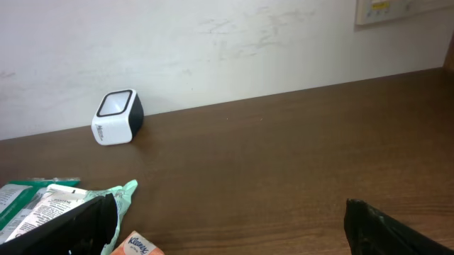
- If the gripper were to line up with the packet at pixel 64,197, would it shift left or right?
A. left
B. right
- A. left
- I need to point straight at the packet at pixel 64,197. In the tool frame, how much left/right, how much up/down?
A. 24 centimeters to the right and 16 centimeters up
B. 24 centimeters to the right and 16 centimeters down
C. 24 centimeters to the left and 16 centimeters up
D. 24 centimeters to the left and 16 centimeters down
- D. 24 centimeters to the left and 16 centimeters down
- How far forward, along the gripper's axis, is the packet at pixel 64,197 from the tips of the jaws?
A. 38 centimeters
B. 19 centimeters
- B. 19 centimeters
